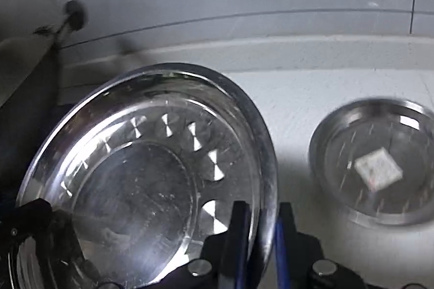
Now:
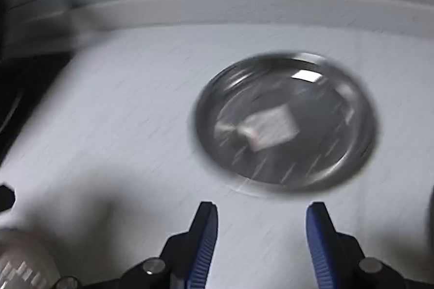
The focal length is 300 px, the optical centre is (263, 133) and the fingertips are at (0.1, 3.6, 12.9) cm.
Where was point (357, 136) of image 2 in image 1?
out of view
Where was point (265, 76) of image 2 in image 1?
[363, 122]
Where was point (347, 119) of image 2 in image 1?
out of view
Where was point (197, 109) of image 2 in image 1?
[314, 157]
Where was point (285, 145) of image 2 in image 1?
[397, 184]
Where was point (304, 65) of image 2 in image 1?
[397, 110]
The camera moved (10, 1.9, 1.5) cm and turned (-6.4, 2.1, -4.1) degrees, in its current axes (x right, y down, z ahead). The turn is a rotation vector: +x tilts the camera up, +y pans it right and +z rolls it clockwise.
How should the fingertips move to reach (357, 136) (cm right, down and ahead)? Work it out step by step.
Same point in image 1: out of view, so can't triangulate
Depth by eye ~ 26.4 cm
Right of the camera ~ 8.5 cm
Down from the camera ~ 0.3 cm
Offset = (right, down, depth) - fingertips = (8.5, 0.3, 26.4) - (0.1, 3.6, 12.9) = (8.4, -3.3, 13.5) cm
Between the fingers? no
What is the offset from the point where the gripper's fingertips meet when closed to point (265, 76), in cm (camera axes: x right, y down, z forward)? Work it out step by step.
Same point in image 1: (363, 122)
Lens distortion: small
Without the rotation = (363, 122) rotated by (6.4, -2.1, 4.1) degrees = (353, 95)
Parallax in x = 353 - 265 = 88 px
Pixels from centre = 353 - 263 = 90 px
Depth = (focal length * move right - pixels from centre * move ahead) / parallax = (300 * 10 - 90 * 1.5) / 88 = (3000 - 135) / 88 = 2865 / 88 = 32.6 cm
Right of the camera = (x - centre x) * depth / focal length = (265 - 263) * 32.6 / 300 = 0.2 cm
Down from the camera = (y - centre y) * depth / focal length = (76 - 133) * 32.6 / 300 = -6.2 cm
Offset = (right, down, depth) - fingertips = (0.2, -6.2, 32.6) - (0.1, 3.6, 12.9) = (0.1, -9.8, 19.7) cm
Between the fingers? no
